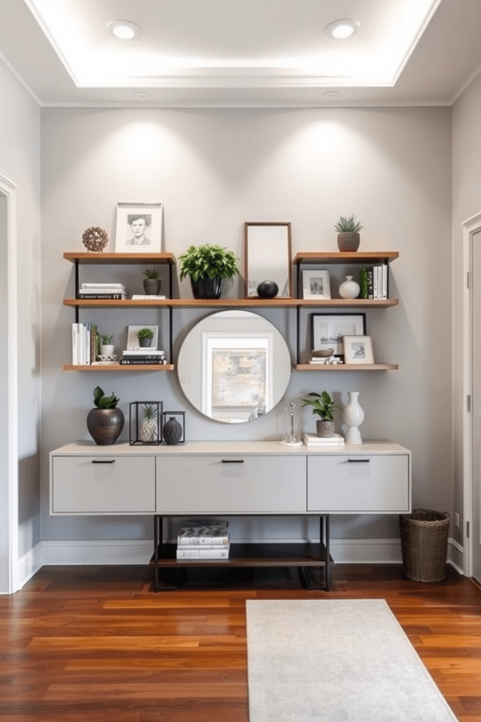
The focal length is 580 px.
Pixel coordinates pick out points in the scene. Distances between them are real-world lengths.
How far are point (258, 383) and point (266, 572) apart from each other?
3.75ft

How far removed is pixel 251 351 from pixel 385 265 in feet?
3.15

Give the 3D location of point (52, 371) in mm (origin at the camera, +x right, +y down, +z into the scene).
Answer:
(-1181, 69, 3627)

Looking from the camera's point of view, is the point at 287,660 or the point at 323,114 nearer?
the point at 287,660

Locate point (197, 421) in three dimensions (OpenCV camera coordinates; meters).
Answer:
(-0.27, 0.38, 3.63)

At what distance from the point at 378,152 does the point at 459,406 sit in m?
1.67

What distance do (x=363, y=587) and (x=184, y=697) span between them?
54.3 inches

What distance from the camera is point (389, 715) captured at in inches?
80.0

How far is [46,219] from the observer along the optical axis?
11.9ft

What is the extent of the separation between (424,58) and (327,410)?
2.00m

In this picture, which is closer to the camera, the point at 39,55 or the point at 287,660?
the point at 287,660

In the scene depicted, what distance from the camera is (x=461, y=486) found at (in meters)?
3.48

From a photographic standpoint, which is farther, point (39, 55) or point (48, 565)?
point (48, 565)

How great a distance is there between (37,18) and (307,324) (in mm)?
2157

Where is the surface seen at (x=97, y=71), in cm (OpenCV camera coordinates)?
(-86, -174, 347)

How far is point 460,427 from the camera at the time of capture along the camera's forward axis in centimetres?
350

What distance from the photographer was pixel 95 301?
3369 millimetres

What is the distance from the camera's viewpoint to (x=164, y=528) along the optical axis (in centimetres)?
362

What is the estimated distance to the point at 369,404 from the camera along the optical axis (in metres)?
3.64

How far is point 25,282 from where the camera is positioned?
3.40 m

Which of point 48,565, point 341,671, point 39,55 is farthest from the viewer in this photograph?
point 48,565

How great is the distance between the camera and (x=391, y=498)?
127 inches

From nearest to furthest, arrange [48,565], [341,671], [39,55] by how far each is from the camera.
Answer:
1. [341,671]
2. [39,55]
3. [48,565]
